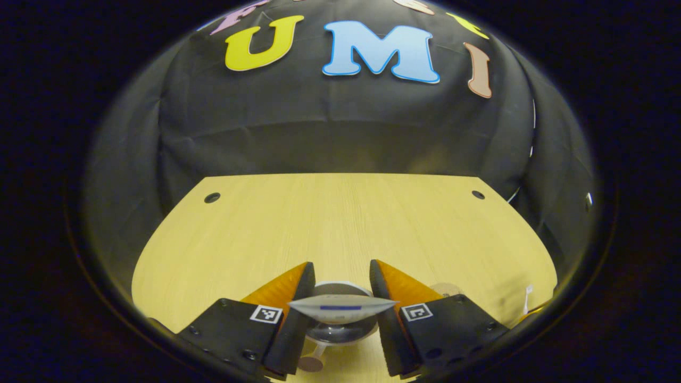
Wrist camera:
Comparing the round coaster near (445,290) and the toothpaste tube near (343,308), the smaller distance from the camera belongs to the toothpaste tube.
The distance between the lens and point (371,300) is 8 cm.
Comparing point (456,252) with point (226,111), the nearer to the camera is point (456,252).
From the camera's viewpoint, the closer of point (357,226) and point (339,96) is point (357,226).
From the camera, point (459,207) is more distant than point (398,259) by 14 cm.
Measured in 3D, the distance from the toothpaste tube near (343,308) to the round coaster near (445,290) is 28 cm.
